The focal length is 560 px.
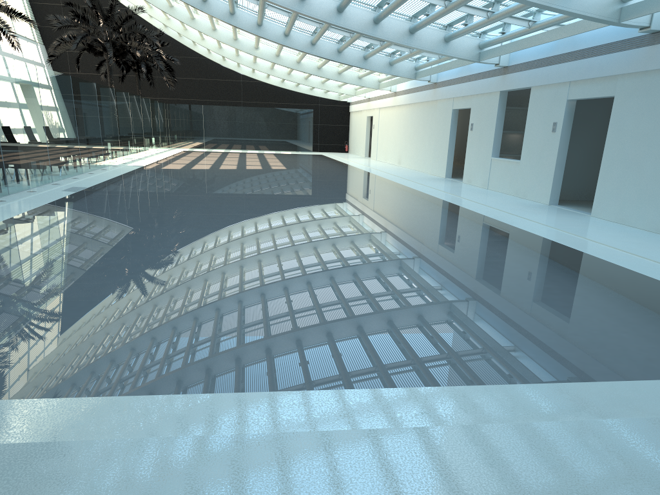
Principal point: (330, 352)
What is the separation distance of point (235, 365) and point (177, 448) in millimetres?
1163

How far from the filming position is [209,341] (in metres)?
4.28

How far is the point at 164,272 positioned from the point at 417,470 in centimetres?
445

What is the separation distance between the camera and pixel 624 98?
34.3ft

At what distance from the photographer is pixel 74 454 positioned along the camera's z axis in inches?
106

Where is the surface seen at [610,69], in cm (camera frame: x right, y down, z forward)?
(539, -544, 1081)

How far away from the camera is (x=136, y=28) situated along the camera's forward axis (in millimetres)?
24939

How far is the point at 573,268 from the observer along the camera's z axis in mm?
7086

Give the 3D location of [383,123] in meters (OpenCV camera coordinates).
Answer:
(2.75, -11.83, 29.08)

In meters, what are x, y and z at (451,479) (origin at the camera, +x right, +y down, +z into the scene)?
(0.56, 0.59, 2.59)

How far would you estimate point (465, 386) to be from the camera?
144 inches

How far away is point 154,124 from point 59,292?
28.2 meters

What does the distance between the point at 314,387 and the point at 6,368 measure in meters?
2.04

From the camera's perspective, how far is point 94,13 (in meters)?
24.4

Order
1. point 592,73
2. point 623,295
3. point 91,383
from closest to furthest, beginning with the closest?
point 91,383, point 623,295, point 592,73

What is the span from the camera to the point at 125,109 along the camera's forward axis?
2296 centimetres

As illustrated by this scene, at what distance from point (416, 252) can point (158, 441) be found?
5559 millimetres

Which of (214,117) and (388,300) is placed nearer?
(388,300)

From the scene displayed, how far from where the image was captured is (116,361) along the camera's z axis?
3.85 meters

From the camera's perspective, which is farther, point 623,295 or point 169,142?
point 169,142

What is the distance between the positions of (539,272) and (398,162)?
21.0m

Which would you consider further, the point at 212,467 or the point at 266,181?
the point at 266,181

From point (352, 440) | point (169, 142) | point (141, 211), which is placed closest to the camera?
point (352, 440)
